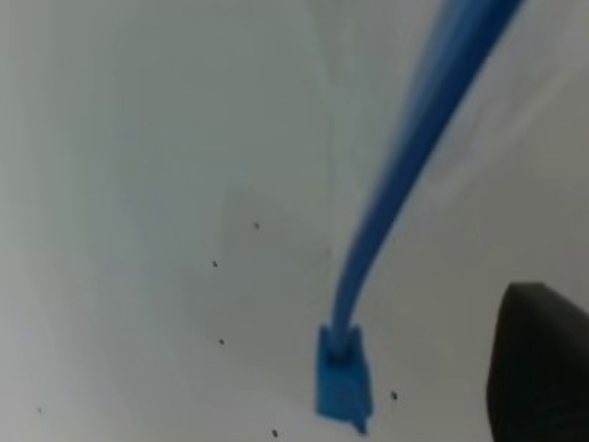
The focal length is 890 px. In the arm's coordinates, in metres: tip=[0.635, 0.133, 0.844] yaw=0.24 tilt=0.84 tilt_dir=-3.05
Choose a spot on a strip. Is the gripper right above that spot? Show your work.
Strip: pixel (441, 100)
Where the gripper would land: (558, 193)
Error right in the picture: about -0.031 m
Error up in the picture: about 0.013 m
Picture right, in the arm's axes = (cos(yaw), sin(yaw)) = (cos(0.24), sin(0.24)) = (0.971, 0.238)
Picture up, in the arm's axes = (-sin(yaw), cos(yaw)) = (-0.238, 0.971)
Move = error right * picture right + error up * picture up = -0.031 * (0.971, 0.238) + 0.013 * (-0.238, 0.971) = (-0.033, 0.005) m
Target = tip + move = (0.635, 0.133) + (-0.033, 0.005) = (0.602, 0.138) m
Length of the move = sqrt((-0.033)^2 + 0.005^2) = 0.033 m
Lined up (within 0.02 m)? 0.033 >= 0.02, so no
